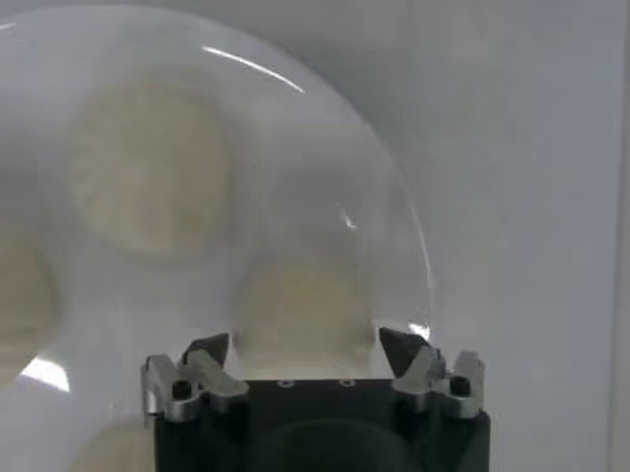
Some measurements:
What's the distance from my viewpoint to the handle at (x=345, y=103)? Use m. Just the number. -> handle not visible
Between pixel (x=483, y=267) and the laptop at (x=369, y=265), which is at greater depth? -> not in view
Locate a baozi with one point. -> (x=149, y=169)
